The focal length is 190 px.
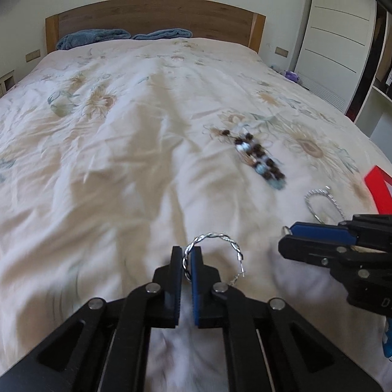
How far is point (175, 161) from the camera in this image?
18.1cm

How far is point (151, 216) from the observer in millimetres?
143

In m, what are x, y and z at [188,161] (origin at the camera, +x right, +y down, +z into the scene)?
(-0.008, -0.034, 0.184)

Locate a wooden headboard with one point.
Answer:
[156,18]

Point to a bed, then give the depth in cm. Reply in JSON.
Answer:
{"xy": [135, 126], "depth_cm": 17.8}

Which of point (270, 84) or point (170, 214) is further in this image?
point (270, 84)

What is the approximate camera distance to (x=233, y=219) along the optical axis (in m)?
0.153

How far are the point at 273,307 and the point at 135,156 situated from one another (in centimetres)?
15.4

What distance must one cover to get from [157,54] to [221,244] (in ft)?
2.751

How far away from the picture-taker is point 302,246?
0.109 m

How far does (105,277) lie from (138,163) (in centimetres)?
10.0

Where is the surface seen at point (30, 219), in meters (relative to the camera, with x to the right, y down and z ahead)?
(-0.129, 0.017, 0.101)

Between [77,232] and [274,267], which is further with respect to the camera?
[274,267]

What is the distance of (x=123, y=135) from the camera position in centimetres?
16.5

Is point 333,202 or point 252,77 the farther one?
point 252,77

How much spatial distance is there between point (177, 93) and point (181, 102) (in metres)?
0.041

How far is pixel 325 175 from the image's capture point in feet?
0.693

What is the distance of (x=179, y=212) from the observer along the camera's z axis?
5.87 inches

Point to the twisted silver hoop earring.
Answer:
(214,256)

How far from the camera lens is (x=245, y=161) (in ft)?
0.680
